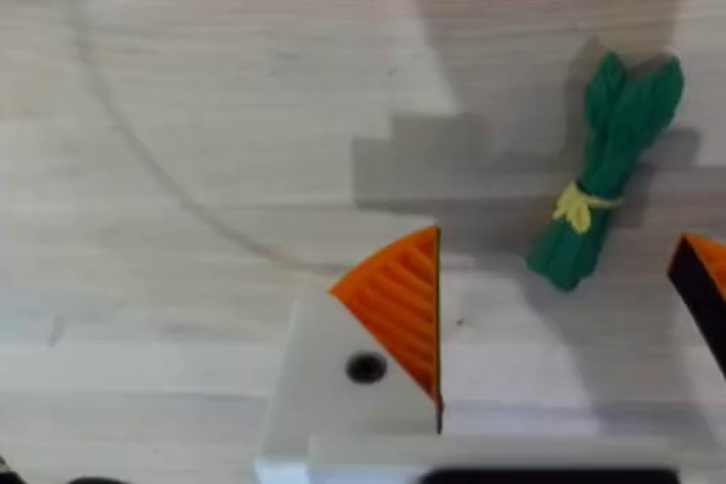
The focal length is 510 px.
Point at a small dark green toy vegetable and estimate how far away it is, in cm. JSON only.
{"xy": [602, 169], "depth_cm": 20.6}
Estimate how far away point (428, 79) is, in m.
0.211
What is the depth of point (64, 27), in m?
0.216
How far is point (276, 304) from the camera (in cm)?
28.1
